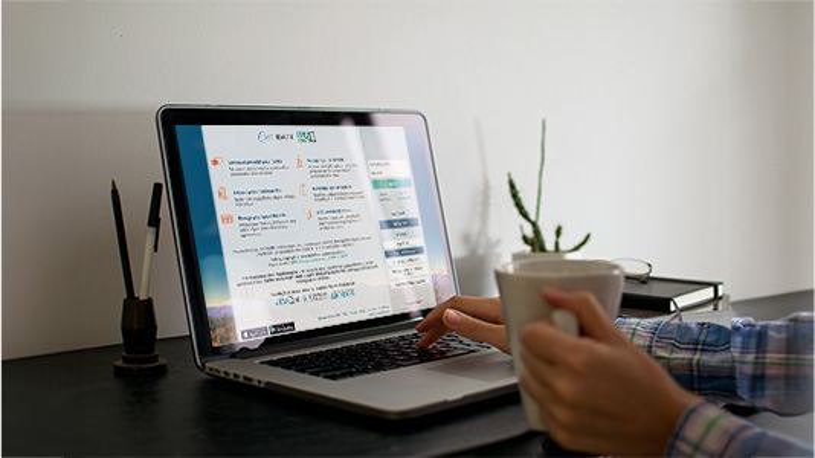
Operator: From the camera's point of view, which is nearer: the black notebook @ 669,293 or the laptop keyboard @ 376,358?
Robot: laptop keyboard
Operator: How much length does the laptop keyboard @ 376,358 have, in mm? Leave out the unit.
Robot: 228
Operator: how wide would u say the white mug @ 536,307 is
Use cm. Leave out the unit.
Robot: 10.0
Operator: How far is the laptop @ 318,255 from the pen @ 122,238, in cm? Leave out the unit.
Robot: 21.3
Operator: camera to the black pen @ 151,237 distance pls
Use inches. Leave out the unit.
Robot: 50.2
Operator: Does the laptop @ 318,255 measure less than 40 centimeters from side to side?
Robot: yes
